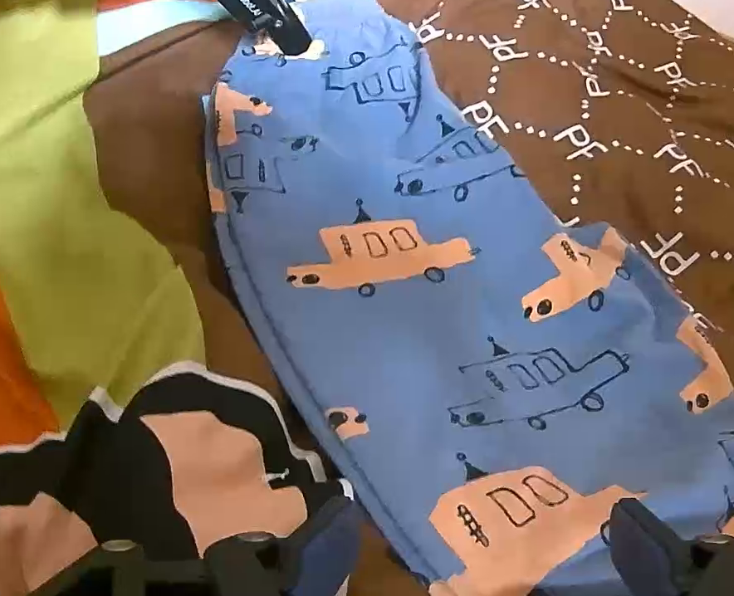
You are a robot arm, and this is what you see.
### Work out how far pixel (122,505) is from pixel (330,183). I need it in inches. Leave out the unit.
9

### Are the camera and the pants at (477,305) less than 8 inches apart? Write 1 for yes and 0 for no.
0

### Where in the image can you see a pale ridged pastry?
Pale ridged pastry not found.

